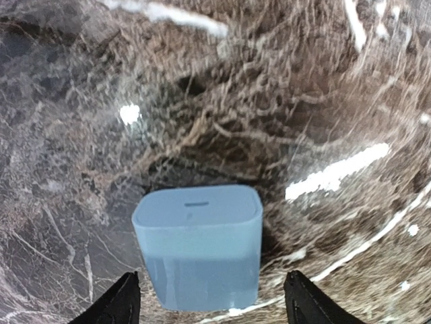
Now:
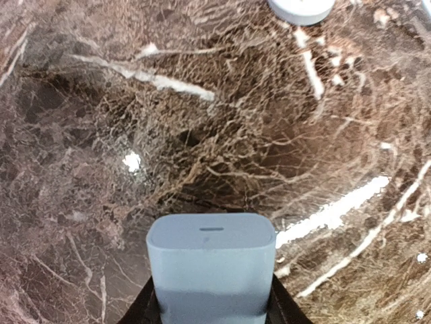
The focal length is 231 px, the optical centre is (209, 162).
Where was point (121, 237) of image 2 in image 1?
[105, 211]
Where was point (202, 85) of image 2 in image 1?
[211, 15]
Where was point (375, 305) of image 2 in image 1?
[385, 291]
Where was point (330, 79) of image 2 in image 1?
[374, 27]
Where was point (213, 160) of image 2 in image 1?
[222, 115]
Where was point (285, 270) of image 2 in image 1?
[300, 253]
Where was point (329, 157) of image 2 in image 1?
[367, 122]
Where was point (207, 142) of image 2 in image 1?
[216, 90]
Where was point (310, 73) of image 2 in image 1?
[351, 15]
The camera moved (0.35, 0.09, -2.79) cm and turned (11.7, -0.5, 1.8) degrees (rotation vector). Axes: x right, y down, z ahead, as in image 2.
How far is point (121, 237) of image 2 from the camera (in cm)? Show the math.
Same point in image 1: (105, 211)
Lens distortion: too large to triangulate
Estimated depth ≈ 11.7 cm
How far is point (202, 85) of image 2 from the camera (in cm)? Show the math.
Same point in image 1: (211, 15)
Lens distortion: too large to triangulate
Estimated depth ≈ 10.7 cm
